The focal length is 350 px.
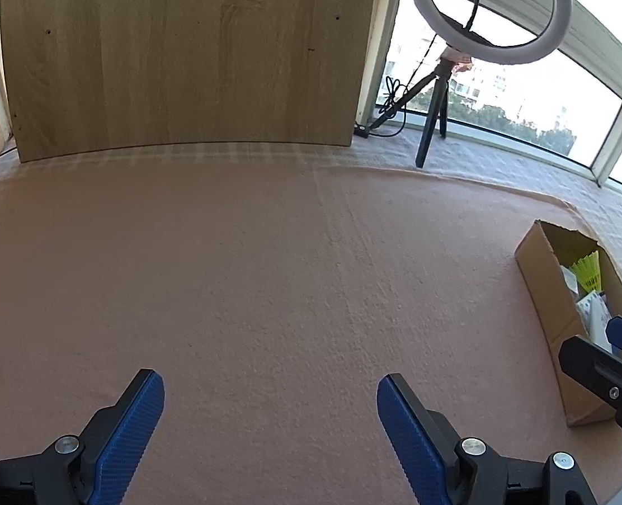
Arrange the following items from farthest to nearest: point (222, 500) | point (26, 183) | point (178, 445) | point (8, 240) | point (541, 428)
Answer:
1. point (26, 183)
2. point (8, 240)
3. point (541, 428)
4. point (178, 445)
5. point (222, 500)

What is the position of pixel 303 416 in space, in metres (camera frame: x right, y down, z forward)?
(-0.004, 0.122, 0.238)

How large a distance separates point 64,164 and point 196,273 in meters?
0.32

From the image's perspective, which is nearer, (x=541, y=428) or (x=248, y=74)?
(x=541, y=428)

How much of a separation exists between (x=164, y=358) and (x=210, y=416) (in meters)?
0.06

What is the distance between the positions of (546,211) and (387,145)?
339 mm

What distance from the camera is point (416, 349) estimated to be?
0.30 m

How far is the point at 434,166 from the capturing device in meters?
0.56

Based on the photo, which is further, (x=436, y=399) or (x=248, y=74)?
(x=248, y=74)

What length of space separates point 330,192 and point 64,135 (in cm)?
41.5

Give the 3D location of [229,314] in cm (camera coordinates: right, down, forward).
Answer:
(-7.1, 5.3, 28.9)

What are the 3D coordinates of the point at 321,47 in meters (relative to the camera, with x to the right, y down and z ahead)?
(0.024, -0.297, 0.438)

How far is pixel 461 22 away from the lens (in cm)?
42.5

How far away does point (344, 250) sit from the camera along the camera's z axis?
0.37 metres

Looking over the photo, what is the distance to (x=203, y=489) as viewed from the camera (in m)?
0.18

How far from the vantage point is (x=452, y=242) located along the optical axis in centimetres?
41.7

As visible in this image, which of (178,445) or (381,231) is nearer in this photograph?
(178,445)

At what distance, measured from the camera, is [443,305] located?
0.34 meters

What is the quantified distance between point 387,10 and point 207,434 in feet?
2.02

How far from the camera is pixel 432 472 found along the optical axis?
66mm

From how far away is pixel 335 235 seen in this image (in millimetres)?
385

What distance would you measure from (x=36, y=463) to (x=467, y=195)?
1.900ft

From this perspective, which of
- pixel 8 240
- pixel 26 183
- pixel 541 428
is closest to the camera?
pixel 541 428
